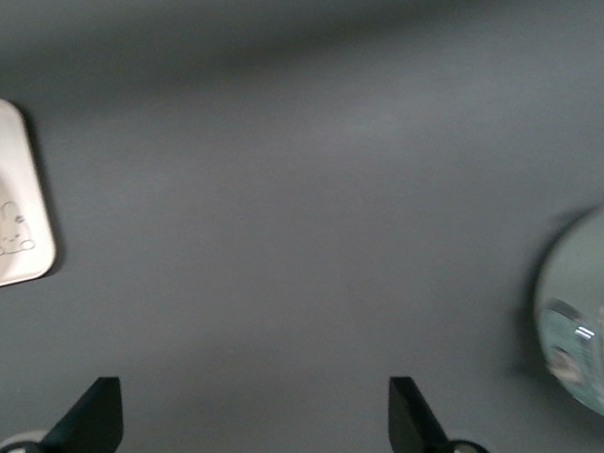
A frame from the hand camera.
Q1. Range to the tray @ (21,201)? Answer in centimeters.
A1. It's 54.4cm away.

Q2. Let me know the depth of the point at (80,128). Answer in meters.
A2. Roughly 0.542m.

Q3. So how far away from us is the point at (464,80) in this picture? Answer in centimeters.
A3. I'd estimate 54.3cm.

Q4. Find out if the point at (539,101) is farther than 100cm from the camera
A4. No.

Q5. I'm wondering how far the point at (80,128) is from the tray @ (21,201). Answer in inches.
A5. That's roughly 4.6in.

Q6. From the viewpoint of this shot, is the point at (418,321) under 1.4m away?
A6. Yes.

